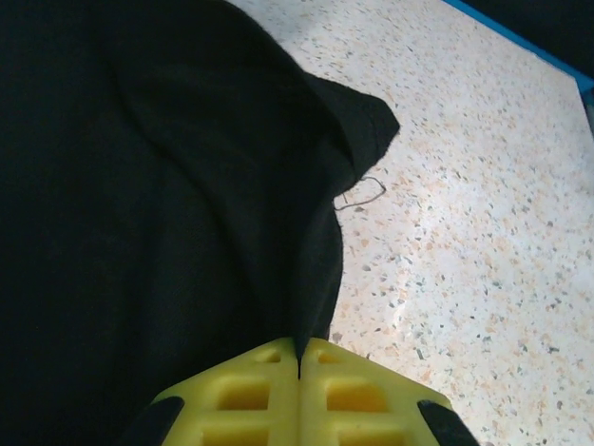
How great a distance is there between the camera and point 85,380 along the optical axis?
0.087m

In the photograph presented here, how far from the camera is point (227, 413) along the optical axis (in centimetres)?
6.0

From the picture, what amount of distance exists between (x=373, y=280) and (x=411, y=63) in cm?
17.1

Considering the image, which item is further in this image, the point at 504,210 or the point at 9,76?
the point at 504,210

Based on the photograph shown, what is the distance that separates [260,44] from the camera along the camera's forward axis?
0.140 metres

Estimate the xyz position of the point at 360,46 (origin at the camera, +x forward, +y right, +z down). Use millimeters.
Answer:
(230, 40, -110)

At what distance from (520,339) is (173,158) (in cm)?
14.6

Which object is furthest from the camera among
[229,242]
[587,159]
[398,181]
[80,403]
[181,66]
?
[587,159]

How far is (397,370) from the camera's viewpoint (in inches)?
4.60

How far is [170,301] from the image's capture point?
10.4cm

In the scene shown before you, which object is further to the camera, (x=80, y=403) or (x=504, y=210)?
(x=504, y=210)

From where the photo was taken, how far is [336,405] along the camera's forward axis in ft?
0.237

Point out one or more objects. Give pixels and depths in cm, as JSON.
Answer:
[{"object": "black fabric", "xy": [142, 186], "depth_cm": 12.1}]

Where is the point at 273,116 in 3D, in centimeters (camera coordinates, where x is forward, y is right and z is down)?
(13.4, -0.9, -3.9)

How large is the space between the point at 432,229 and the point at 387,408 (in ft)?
0.357

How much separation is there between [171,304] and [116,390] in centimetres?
2.5

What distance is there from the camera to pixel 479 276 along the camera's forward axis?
0.153 m

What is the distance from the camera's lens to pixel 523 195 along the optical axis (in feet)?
0.655
